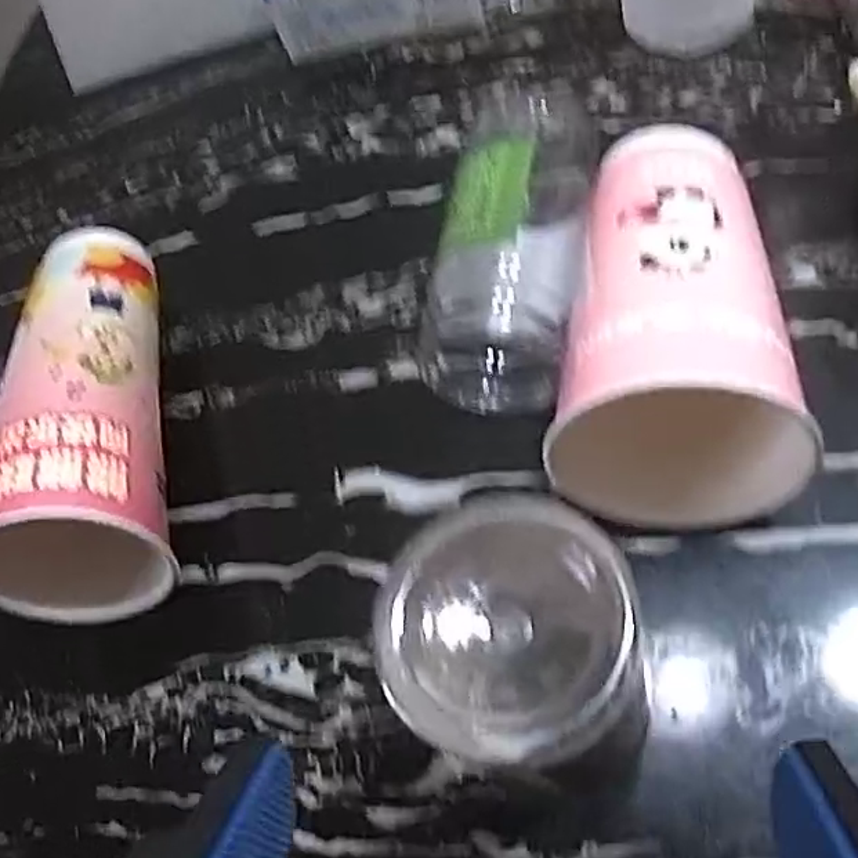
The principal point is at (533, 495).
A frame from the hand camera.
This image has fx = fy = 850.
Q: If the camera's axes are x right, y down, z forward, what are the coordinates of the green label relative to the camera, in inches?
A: (-0.5, -5.0, 11.9)
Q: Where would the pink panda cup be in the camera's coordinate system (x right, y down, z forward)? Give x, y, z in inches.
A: (1.8, -2.1, 9.5)
